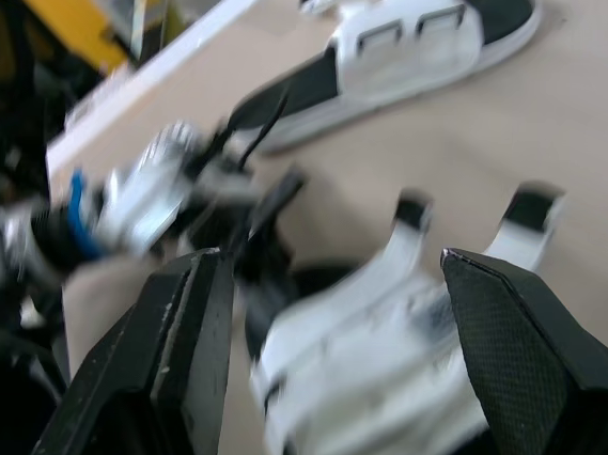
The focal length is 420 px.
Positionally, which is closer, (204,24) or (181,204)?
(181,204)

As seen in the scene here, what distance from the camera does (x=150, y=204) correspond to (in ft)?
0.75

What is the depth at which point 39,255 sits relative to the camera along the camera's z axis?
11.96 inches

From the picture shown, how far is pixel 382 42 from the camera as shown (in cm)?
31.0

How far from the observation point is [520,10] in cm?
30.0

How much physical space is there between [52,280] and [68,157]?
0.36m

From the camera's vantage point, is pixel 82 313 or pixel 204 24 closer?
pixel 82 313

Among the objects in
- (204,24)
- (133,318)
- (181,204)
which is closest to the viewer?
(133,318)

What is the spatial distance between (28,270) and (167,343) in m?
0.31

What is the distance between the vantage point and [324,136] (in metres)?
0.33

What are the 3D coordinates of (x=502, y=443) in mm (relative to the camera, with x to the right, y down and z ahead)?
(36, 39, 76)

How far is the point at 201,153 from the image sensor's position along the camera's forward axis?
239 millimetres

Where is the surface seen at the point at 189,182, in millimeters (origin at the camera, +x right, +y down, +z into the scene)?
(-63, -25, 229)

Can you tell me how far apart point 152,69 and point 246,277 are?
1.877 feet

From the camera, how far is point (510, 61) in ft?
0.93

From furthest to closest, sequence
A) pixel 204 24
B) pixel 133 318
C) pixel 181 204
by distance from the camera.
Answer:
pixel 204 24 > pixel 181 204 > pixel 133 318

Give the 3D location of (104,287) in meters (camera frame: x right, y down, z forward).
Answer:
(-0.174, 0.052, 0.360)

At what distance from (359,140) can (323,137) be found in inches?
1.35

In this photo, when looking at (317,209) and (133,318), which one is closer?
(133,318)

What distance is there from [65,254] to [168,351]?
289 millimetres

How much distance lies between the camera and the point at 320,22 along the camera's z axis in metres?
0.46

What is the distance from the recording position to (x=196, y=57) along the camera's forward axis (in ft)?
2.01

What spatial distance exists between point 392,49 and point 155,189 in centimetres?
20.6
